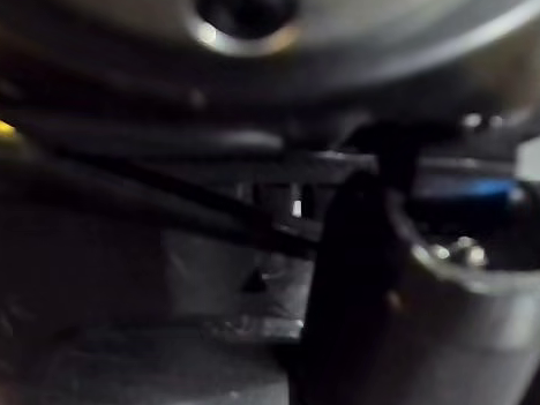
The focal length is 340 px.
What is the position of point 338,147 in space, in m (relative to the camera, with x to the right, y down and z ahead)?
(0.011, -0.008, 0.056)

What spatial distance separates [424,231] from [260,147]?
0.027 metres

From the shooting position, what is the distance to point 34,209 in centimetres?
7.1

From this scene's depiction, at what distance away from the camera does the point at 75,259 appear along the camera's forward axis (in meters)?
0.072

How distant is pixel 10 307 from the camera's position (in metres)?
0.070

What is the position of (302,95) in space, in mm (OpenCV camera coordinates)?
(4, -14, 48)

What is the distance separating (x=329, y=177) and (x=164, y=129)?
0.031 meters

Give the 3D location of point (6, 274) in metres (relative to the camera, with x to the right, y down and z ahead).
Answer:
(-0.057, 0.015, 0.070)

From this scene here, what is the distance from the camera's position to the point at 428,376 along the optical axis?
44 mm

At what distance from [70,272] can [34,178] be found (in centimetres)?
2.1

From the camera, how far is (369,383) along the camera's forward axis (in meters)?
0.049

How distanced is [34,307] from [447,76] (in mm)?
86

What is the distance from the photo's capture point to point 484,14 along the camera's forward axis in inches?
1.67

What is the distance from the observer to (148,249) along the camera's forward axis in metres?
0.076

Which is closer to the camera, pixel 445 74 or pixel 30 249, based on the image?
pixel 445 74

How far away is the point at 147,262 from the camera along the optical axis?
0.075 m

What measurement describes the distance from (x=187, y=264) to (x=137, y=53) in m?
0.046

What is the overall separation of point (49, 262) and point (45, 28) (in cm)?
4.8

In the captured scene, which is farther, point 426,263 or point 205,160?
point 205,160

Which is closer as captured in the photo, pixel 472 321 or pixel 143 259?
pixel 472 321

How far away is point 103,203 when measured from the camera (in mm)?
74
